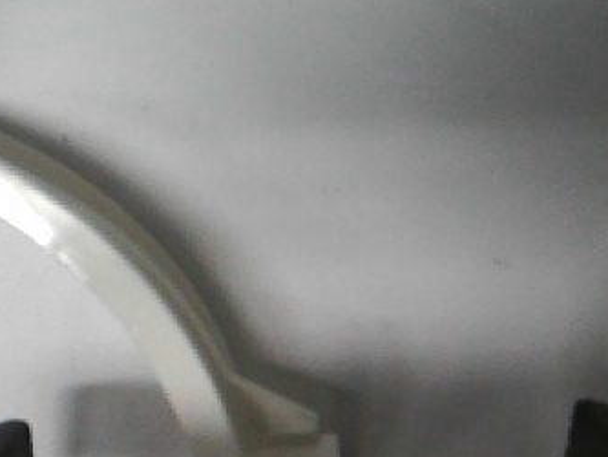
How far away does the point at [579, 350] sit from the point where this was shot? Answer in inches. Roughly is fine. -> 5 in
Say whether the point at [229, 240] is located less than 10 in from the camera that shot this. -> Yes
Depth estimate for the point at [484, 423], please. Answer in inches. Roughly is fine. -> 5 in
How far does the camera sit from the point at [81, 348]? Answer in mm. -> 135 mm
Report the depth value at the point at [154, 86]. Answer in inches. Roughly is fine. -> 5 in
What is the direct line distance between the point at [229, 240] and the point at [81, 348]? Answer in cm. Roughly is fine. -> 3 cm
